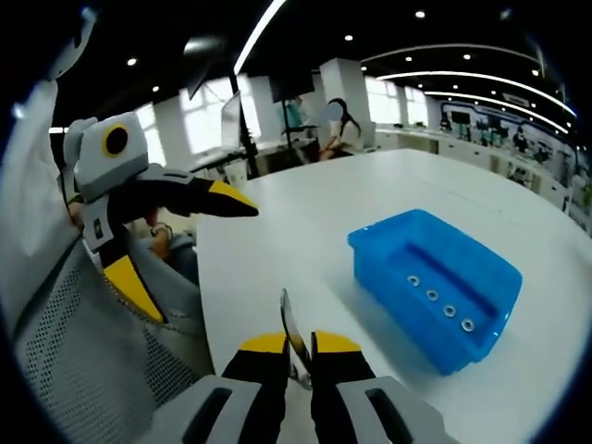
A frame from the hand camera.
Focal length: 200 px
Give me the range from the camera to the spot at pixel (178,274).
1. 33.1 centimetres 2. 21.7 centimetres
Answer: 2
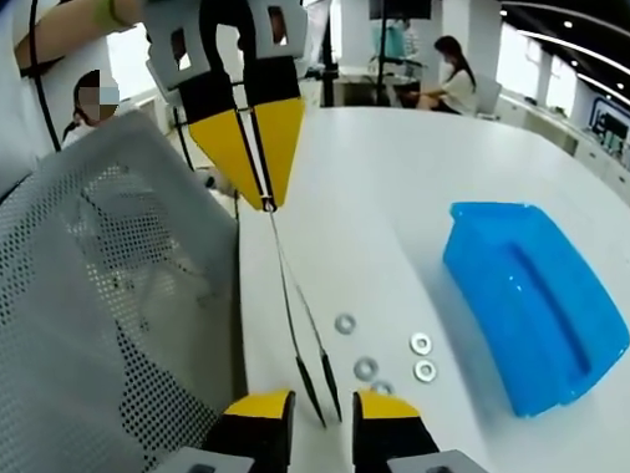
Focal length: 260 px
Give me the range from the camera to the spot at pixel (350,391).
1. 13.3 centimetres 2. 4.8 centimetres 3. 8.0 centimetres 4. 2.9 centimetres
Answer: 1
